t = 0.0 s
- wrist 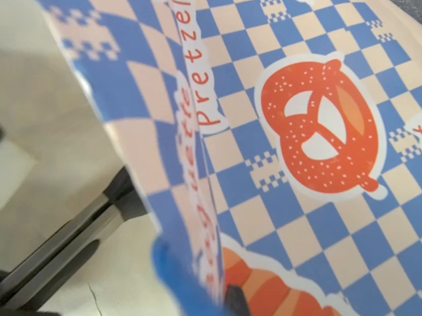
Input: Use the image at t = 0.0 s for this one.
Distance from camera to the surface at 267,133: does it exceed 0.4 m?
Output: no
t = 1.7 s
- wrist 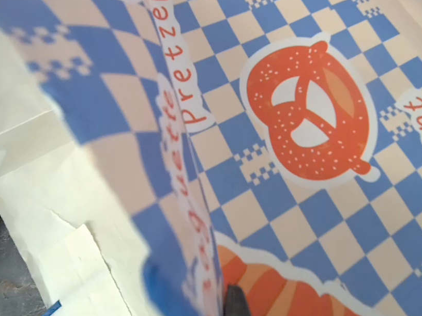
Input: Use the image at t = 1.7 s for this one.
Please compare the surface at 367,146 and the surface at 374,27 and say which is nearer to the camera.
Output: the surface at 367,146
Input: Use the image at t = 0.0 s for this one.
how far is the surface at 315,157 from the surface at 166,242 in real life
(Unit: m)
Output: ~0.113 m
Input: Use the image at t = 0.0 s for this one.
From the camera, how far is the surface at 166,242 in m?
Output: ~0.078 m
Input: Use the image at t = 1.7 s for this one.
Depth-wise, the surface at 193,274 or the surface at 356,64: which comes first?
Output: the surface at 193,274
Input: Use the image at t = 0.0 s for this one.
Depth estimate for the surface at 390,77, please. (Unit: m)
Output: ~0.193 m
